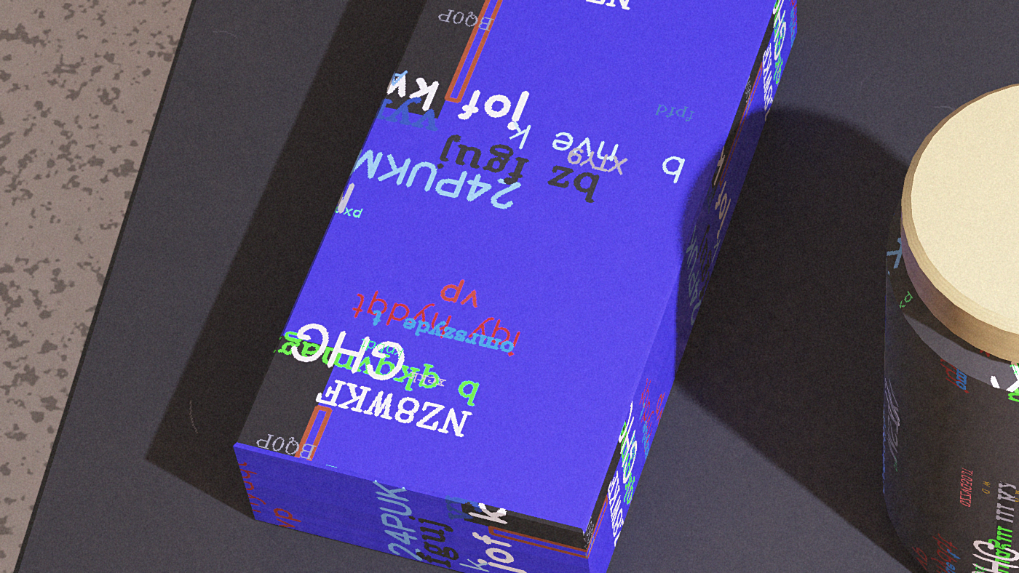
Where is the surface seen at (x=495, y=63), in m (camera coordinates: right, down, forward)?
(-0.004, -0.057, 0.828)

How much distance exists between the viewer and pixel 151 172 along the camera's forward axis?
34.03 inches

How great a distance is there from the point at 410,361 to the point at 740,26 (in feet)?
0.42

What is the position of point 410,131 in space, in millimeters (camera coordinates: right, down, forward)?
(-25, -39, 818)

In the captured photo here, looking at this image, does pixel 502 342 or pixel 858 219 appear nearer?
pixel 502 342

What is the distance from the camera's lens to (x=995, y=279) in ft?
2.22

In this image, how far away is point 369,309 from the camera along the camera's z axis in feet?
2.59

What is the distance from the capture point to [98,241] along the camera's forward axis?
5.812 feet

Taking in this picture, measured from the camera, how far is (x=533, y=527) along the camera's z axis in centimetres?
75.7

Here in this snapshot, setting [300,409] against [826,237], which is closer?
[300,409]

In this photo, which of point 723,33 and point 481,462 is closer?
point 481,462

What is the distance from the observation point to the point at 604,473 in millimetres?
759

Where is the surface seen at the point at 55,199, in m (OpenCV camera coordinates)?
(-0.249, -0.048, 1.789)

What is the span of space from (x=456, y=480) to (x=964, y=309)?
0.467 feet

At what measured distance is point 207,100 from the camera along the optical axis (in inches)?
34.49

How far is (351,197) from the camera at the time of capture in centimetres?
80.9

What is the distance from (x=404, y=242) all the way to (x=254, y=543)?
8.2cm

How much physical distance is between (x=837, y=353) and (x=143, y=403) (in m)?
0.17

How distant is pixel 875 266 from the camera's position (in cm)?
82.8

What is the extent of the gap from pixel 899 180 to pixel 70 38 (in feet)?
3.52

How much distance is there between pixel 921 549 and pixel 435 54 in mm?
179
